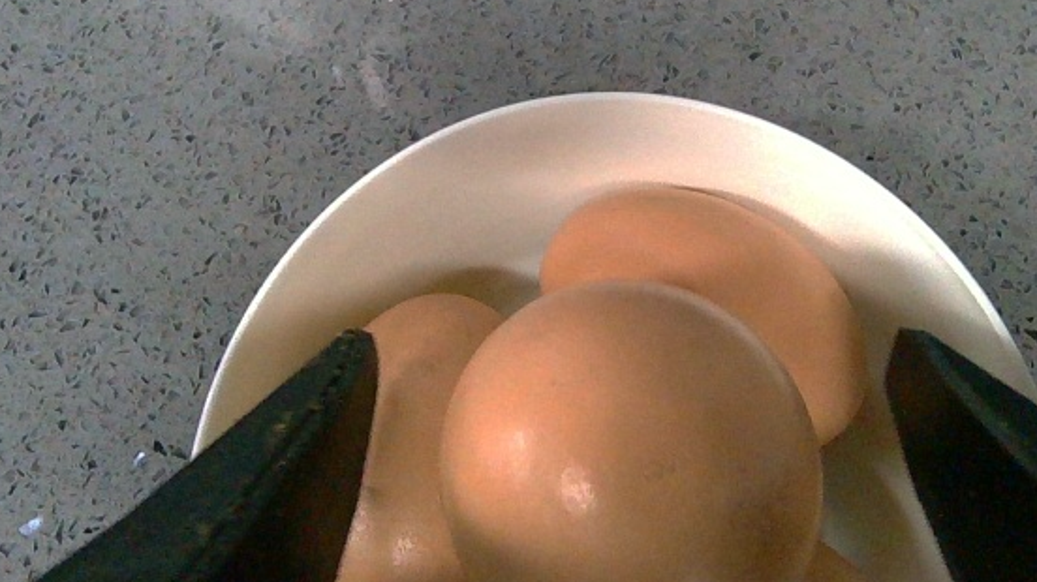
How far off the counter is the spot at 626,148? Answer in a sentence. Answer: Relative to the counter, the height of the spot at 626,148 is 1.7 in.
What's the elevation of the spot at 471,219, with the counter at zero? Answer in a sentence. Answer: Measured up from the counter, the spot at 471,219 is at 1.4 in.
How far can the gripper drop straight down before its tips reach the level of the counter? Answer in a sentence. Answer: The fingertips are 2.0 in off the counter.
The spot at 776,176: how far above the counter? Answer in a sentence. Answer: Relative to the counter, the height of the spot at 776,176 is 1.7 in.
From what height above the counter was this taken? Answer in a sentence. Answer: The camera is 6.0 in above the counter.
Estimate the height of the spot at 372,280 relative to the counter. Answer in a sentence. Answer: The spot at 372,280 is 1.5 in above the counter.
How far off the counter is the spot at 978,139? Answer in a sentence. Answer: Relative to the counter, the height of the spot at 978,139 is 0.0 in.
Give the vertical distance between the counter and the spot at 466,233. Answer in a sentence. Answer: Relative to the counter, the height of the spot at 466,233 is 1.3 in.
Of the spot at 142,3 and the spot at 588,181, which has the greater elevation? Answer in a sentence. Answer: The one that's higher is the spot at 588,181.
